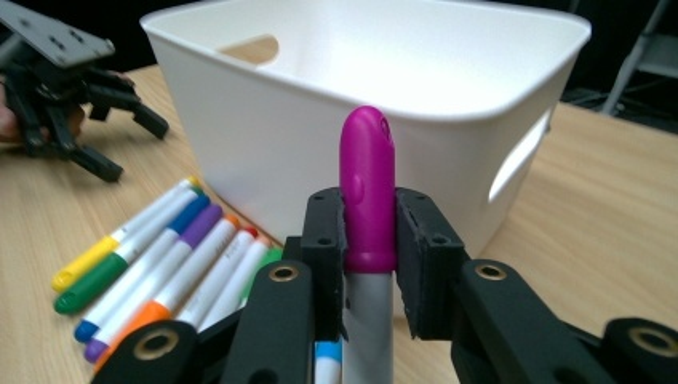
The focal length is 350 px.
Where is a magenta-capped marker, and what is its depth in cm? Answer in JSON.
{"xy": [365, 148], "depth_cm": 9.3}
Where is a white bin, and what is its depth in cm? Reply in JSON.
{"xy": [458, 64], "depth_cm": 27.7}
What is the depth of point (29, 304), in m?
0.238
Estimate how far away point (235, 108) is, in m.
0.194
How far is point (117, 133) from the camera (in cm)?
42.6
